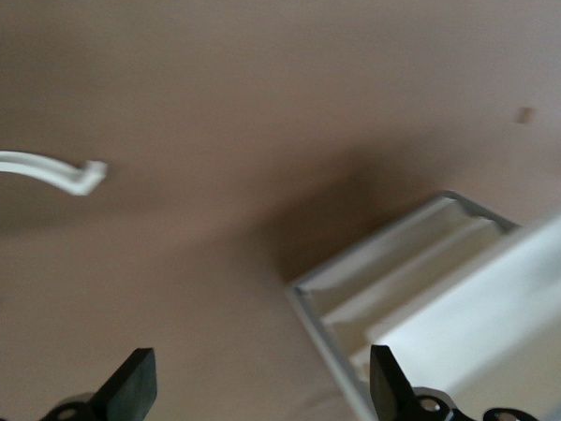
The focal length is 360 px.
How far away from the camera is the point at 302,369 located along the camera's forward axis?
23.31 inches

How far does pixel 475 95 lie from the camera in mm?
469

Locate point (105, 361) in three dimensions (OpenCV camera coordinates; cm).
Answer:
(-20.5, 17.7, 42.2)

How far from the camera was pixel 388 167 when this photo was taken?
0.465m

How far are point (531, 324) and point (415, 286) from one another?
0.410ft

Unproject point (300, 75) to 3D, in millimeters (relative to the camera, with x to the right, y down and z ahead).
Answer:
(20, -133, 359)

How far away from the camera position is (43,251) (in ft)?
1.100

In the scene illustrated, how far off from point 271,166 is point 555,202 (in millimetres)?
624

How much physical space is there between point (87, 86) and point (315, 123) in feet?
0.707

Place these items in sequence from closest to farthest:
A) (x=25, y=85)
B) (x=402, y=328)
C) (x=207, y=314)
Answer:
(x=25, y=85)
(x=402, y=328)
(x=207, y=314)

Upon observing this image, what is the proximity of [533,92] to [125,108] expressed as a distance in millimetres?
540

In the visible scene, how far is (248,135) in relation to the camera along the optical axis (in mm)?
366

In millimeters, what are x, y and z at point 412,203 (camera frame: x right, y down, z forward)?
(189, -10, 514)

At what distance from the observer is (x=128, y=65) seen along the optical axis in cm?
29.5

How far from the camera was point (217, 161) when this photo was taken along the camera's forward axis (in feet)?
1.198

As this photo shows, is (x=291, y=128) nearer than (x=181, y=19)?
No

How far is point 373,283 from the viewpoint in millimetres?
435

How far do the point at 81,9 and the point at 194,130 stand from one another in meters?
0.122

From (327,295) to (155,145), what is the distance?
0.940 feet

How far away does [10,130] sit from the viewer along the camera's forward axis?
0.283 metres

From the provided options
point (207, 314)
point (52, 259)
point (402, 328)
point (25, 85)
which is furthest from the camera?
point (207, 314)

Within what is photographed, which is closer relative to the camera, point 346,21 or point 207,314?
point 346,21

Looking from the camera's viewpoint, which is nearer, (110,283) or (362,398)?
(362,398)
